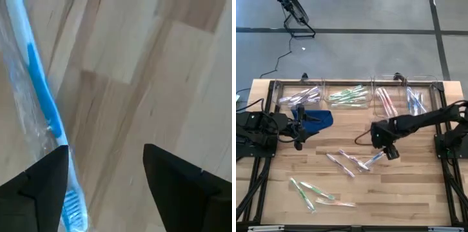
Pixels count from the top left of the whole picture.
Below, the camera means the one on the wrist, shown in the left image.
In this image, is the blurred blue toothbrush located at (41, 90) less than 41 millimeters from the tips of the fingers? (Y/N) N.
